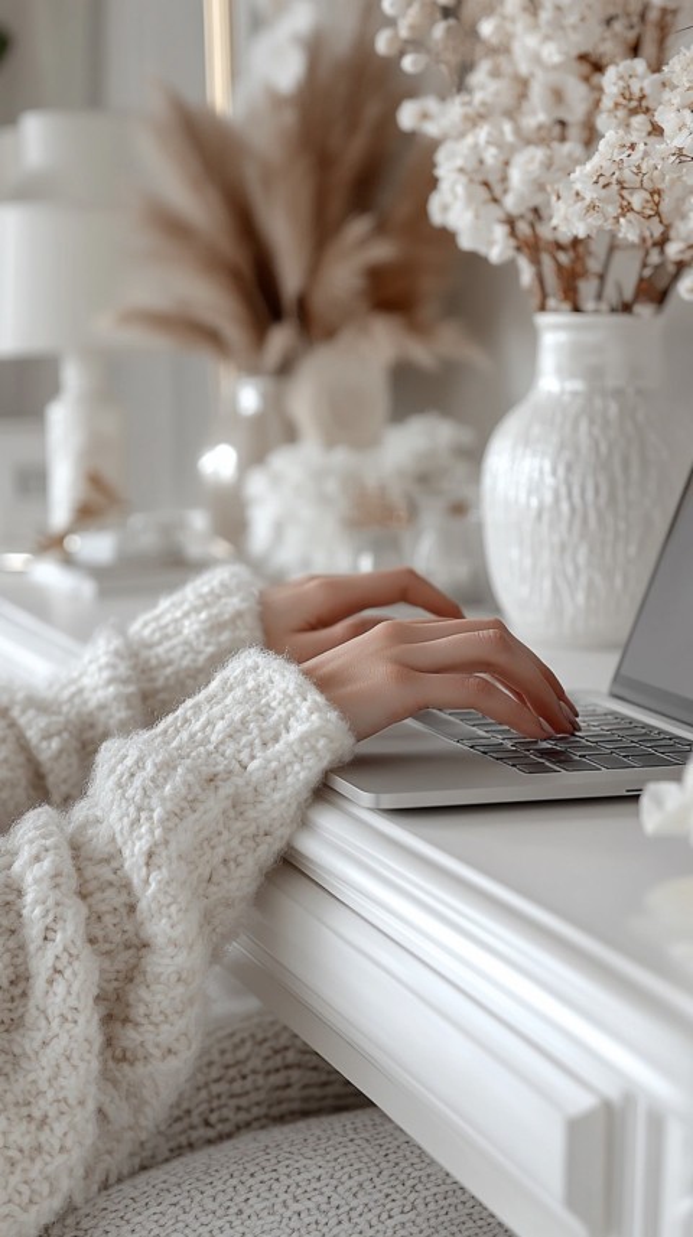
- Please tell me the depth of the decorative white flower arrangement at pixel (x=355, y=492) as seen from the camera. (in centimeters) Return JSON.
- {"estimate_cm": 217.1}
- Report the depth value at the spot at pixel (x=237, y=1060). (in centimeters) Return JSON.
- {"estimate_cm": 150.6}
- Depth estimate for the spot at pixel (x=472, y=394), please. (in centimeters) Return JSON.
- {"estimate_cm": 246.0}
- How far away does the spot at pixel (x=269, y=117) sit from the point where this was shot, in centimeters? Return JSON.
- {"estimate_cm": 241.2}
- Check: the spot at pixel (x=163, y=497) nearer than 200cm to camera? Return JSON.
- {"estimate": false}
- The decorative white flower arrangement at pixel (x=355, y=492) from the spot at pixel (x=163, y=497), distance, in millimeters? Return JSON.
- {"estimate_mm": 1035}
